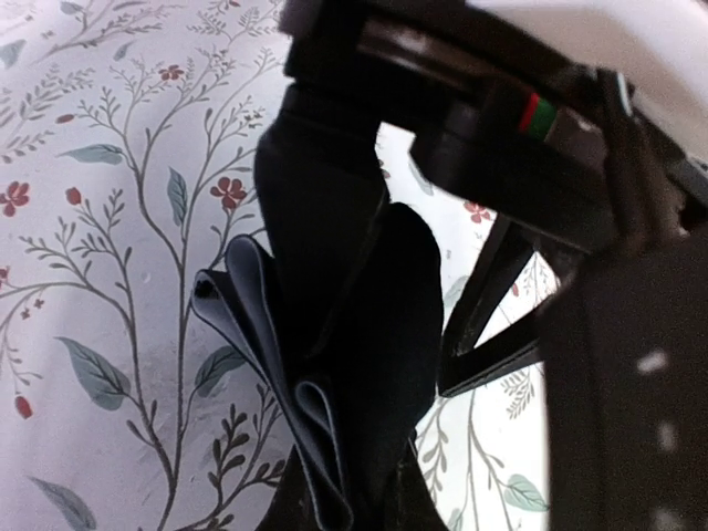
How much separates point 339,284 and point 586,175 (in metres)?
0.048

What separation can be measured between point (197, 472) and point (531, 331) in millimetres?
106

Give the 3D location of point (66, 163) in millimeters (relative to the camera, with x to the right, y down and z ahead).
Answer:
(-122, -41, 126)

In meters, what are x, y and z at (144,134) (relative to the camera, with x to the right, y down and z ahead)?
(-0.094, -0.057, 0.147)

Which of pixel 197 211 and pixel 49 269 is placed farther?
pixel 197 211

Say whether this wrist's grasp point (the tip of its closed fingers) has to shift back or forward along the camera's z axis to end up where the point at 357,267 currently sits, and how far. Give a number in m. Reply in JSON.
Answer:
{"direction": "back", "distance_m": 0.027}

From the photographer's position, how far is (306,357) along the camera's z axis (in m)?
0.086

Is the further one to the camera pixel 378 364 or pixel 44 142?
pixel 44 142

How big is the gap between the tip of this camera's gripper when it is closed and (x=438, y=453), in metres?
0.053

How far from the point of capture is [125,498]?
85 millimetres

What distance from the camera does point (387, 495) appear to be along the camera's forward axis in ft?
0.211

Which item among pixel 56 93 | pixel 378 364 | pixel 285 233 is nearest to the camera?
pixel 285 233

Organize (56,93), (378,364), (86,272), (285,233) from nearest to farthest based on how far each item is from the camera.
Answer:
(285,233) → (378,364) → (86,272) → (56,93)

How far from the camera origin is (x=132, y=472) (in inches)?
3.55

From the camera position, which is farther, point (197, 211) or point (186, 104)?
point (186, 104)

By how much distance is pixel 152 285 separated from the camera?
0.396 ft

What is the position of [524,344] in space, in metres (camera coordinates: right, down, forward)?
(0.045, 0.022, 0.088)

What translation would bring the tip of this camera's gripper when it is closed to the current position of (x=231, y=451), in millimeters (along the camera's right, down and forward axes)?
(-38, 9, 12)

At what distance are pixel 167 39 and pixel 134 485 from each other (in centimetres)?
22.7

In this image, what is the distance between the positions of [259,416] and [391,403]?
0.166 feet

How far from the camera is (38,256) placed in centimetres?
10.7

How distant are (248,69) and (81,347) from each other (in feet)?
0.549

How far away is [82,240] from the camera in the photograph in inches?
4.59

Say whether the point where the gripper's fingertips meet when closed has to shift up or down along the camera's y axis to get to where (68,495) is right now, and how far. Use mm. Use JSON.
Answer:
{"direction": "down", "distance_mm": 21}

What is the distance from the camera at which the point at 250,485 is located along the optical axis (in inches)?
4.02

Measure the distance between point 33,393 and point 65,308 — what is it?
3.2 centimetres

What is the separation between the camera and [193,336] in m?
0.118
